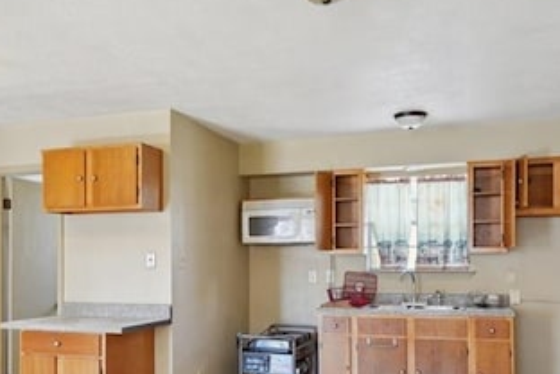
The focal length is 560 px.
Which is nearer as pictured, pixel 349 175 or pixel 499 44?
pixel 499 44

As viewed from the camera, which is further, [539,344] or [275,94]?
[539,344]

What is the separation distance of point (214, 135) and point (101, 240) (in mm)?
1349

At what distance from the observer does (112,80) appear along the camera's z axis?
11.8ft

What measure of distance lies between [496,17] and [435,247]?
2.62 metres

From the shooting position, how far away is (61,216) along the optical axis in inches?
179

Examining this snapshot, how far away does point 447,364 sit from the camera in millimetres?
4385

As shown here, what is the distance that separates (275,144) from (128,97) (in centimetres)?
176

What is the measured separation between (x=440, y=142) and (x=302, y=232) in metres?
1.43

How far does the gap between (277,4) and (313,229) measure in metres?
2.80

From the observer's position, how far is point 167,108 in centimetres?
425

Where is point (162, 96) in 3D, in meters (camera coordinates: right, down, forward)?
(-0.81, -0.61, 3.95)

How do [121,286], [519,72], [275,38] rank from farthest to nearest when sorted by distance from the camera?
[121,286] → [519,72] → [275,38]

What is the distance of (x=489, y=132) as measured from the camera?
4892mm

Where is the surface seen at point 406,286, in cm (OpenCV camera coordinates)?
(114, 91, 506)

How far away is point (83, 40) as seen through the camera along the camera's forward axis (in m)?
2.96

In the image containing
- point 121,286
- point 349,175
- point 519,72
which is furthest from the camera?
point 349,175

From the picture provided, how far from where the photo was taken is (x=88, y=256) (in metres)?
4.40

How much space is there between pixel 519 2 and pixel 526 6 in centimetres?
6

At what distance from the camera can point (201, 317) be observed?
454 centimetres

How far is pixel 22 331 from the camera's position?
3784mm

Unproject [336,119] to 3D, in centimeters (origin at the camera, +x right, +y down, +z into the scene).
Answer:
(45, -52, 460)
